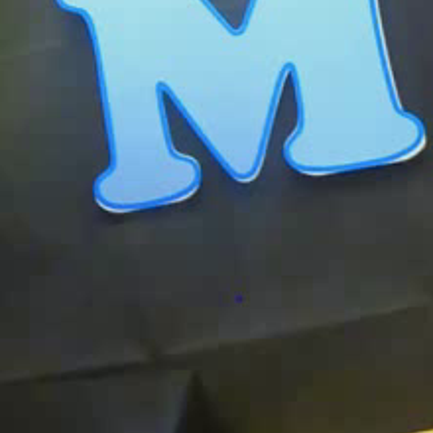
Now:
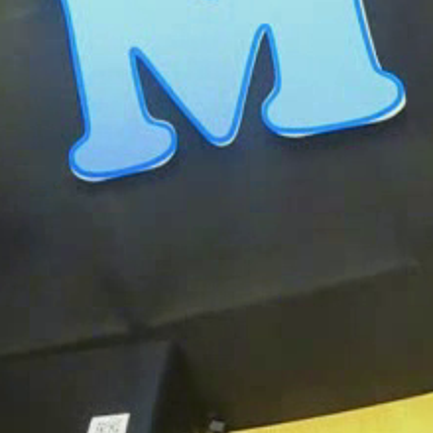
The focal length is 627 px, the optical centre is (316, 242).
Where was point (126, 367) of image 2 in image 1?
[146, 395]
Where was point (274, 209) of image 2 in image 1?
[294, 244]
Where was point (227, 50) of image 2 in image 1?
[252, 87]
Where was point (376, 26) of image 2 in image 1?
[398, 66]
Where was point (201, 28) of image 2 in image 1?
[227, 65]
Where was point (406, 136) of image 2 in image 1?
[426, 176]
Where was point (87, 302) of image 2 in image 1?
[108, 329]
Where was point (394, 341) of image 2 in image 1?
[408, 375]
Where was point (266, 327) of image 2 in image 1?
[283, 359]
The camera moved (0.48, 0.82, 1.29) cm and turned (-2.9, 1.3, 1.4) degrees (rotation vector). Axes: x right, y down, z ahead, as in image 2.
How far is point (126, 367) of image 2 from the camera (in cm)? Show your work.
Same point in image 1: (146, 395)
Lens distortion: too large to triangulate
Depth by eye: about 50.8 cm
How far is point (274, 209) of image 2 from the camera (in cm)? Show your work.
Same point in image 1: (294, 244)
Lens distortion: small
Corrected for the turn = (294, 244) rotated by (2.9, -1.3, -1.4) degrees = (279, 213)
Disparity in x = 279 - 274 = 5 px, too small to triangulate
Depth by eye: about 59.2 cm
